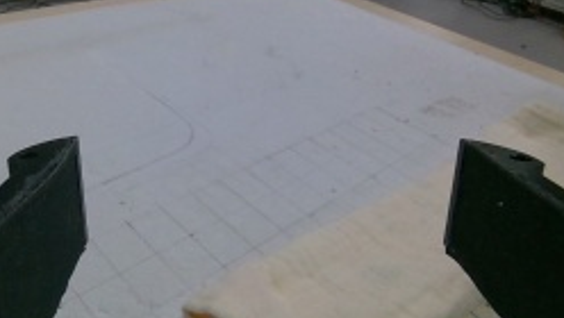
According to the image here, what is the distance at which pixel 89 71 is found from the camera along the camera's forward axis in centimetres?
34.5

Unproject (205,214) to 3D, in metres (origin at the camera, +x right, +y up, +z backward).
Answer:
(-0.039, -0.028, -0.246)

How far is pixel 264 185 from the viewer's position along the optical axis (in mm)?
274

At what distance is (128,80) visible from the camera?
1.131 feet

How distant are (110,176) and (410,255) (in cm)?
15.4

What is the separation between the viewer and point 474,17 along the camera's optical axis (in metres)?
3.01

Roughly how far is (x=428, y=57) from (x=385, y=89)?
0.326ft

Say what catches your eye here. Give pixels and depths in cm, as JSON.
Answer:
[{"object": "towel", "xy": [351, 314], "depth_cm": 18.6}]

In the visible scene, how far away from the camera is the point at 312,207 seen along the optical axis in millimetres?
267

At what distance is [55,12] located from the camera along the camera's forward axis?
424 mm

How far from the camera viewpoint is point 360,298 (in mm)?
194

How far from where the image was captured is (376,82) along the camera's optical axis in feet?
1.35

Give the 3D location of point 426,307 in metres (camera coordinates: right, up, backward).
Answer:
(0.054, -0.056, -0.197)

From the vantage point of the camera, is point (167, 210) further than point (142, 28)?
No

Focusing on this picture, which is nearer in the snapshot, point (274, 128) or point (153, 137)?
point (153, 137)

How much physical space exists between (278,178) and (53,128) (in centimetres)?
13.7

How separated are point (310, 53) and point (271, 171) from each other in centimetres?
19.0

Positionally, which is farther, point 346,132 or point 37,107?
point 346,132
